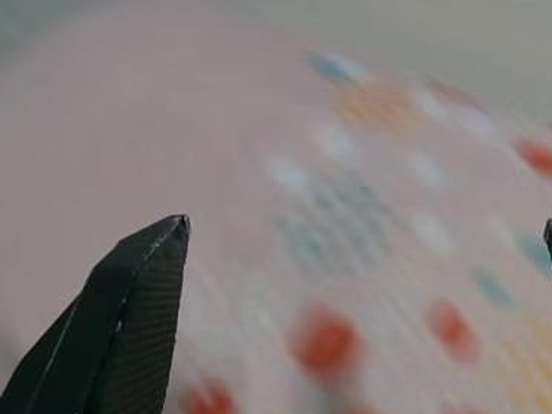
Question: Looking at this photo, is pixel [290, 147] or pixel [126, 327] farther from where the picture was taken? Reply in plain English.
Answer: I think pixel [290, 147].

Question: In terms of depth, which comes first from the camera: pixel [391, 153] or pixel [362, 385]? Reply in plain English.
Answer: The nearer one is pixel [362, 385].

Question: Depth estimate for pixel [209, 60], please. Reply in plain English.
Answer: The depth is 0.386 meters.

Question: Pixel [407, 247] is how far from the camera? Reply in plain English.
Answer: Somewhere near 0.301 meters.

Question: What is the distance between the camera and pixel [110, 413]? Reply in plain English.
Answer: Roughly 0.077 meters from the viewpoint.

